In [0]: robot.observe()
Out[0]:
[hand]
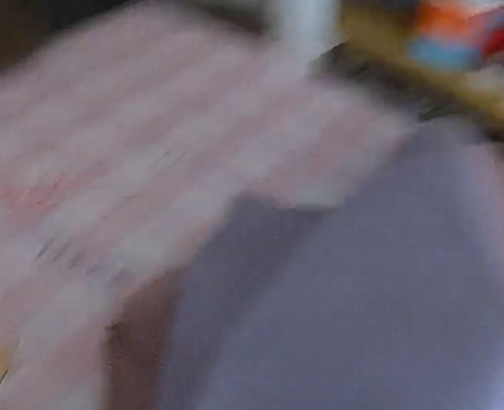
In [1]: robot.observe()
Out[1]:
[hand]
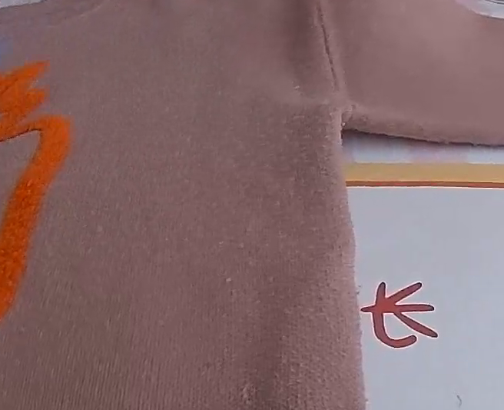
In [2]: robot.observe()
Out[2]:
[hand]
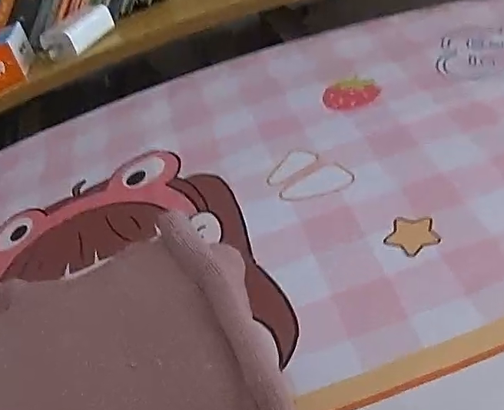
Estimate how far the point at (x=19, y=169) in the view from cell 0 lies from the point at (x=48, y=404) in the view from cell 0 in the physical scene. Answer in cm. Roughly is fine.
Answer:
17 cm.
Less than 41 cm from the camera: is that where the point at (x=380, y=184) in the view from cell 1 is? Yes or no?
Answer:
Yes.
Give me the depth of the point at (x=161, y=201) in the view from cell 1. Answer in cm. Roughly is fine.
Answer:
22 cm.
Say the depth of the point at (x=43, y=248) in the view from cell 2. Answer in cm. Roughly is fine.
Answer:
33 cm.
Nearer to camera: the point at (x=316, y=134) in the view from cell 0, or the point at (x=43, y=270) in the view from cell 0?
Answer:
The point at (x=43, y=270) in the view from cell 0.
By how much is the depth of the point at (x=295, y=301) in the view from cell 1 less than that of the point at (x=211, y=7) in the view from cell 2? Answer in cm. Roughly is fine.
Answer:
27 cm.
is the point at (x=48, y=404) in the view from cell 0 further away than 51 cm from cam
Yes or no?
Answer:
No.
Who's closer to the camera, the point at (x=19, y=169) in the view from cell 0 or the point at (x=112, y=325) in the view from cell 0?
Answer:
The point at (x=112, y=325) in the view from cell 0.
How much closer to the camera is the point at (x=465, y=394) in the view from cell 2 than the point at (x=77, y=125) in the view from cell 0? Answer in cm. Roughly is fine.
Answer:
20 cm.
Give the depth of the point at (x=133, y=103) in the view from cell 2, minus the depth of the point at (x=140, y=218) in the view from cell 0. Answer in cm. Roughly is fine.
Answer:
11 cm.
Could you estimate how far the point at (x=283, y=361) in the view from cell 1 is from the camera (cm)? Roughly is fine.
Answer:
17 cm.
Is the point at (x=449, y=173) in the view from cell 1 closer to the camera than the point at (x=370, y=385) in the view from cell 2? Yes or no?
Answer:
No.
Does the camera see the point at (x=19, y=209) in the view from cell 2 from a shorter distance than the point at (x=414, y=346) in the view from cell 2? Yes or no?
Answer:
No.
